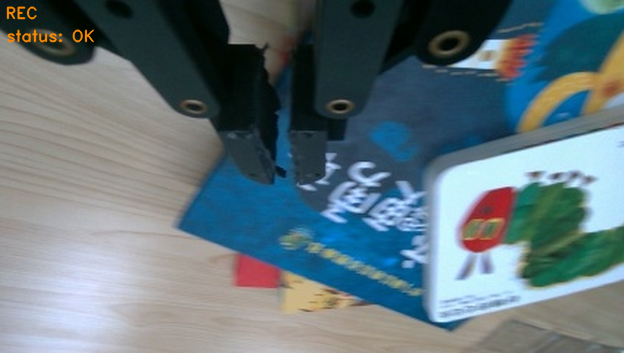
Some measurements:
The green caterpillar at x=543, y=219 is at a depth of 16.6 cm.
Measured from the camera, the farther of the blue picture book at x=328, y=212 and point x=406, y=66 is the blue picture book at x=328, y=212.
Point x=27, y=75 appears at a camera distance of 12.8 cm.
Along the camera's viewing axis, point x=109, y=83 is 13.5 cm out.
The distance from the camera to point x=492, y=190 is 15.0 cm.
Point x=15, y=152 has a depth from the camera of 14.4 cm.
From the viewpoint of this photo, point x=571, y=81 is 13.8 cm away.
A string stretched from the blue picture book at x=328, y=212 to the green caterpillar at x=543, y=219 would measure 11.3 cm.
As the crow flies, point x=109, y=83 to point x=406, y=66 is 12.3 cm.
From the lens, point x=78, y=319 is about 21.0 cm away.
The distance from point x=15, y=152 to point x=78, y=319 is 12.6 cm.
